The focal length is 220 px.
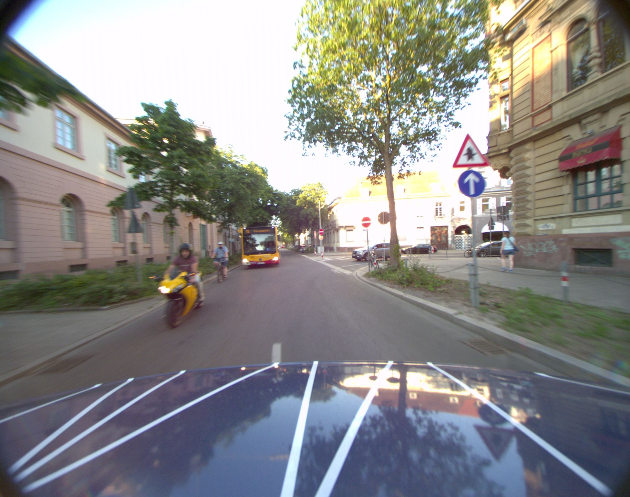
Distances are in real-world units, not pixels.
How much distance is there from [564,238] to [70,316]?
48.5ft

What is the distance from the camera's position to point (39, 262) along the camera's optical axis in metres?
9.57

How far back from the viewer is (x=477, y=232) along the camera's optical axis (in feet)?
106

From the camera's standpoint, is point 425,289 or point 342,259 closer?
point 425,289

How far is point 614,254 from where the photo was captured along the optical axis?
6.33 metres

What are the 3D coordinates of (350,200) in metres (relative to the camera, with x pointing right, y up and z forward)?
(5.58, 8.08, 35.66)

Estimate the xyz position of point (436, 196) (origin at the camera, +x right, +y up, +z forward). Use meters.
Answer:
(18.09, 8.22, 33.36)

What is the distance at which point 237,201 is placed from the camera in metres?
21.6

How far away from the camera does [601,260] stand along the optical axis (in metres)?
6.75

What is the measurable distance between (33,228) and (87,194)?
11.3 feet

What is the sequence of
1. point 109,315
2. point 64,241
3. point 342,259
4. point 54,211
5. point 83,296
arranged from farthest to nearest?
1. point 342,259
2. point 64,241
3. point 54,211
4. point 83,296
5. point 109,315

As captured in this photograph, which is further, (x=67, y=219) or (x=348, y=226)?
(x=348, y=226)

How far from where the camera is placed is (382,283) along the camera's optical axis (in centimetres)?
831

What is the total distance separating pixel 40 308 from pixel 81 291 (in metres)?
0.98

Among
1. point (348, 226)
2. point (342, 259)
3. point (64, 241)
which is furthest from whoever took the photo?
point (348, 226)

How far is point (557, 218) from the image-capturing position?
7.65 metres

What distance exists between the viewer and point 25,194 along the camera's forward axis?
9.13 m

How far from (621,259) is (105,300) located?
14.4 meters

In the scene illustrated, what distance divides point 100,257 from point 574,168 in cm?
2158

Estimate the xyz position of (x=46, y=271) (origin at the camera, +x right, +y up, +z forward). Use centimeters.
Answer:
(-1191, -92, 976)

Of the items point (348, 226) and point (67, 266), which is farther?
point (348, 226)

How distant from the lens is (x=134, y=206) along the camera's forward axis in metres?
6.72

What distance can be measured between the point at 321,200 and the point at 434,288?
103ft
